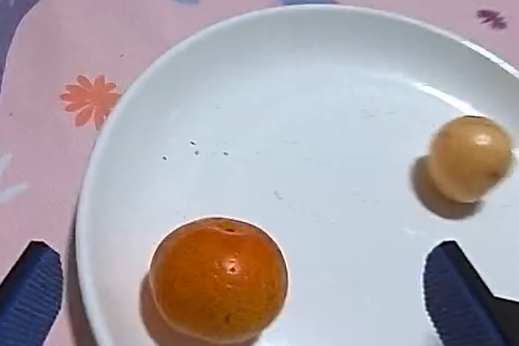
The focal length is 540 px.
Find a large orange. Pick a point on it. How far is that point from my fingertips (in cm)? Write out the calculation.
Where the fingertips would meet: pixel (241, 249), depth ≈ 13.1 cm
Large orange: pixel (217, 273), depth ≈ 16.2 cm
Ahead = object depth - fingertip depth = 16.2 - 13.1 = 3.1 cm
Right of the fingertips ≈ -0.7 cm
Down from the fingertips ≈ 1.6 cm
Distance = sqrt(ahead^2 + right^2 + down^2) = sqrt(3.1^2 + (-0.7)^2 + 1.6^2) = 3.6 cm
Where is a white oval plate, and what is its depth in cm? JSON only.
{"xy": [295, 123], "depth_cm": 26.4}
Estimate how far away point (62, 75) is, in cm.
26.8
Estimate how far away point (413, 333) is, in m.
0.200
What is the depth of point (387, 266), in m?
0.220
